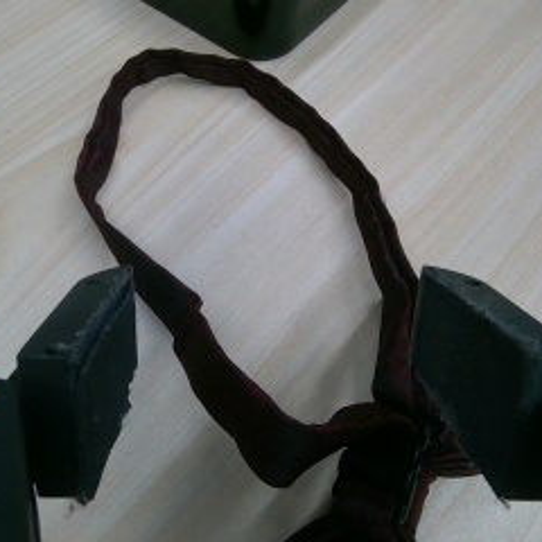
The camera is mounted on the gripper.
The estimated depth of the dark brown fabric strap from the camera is 13.2 centimeters.
